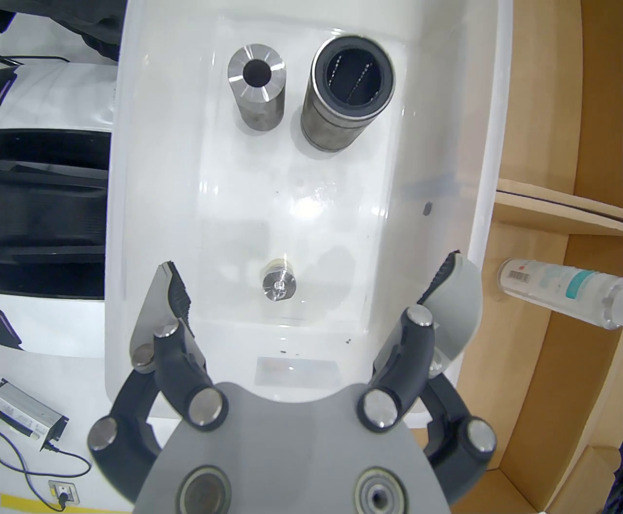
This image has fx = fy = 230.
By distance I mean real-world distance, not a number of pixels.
d(the spot at pixel <143, 130>, the spot at pixel <443, 122>): 18.5 cm
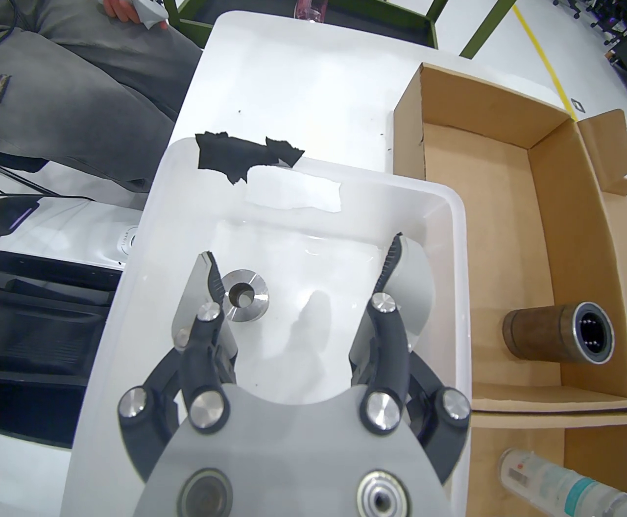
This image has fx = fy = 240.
d(the spot at pixel <122, 358>, the spot at pixel <459, 404>): 15.1 cm
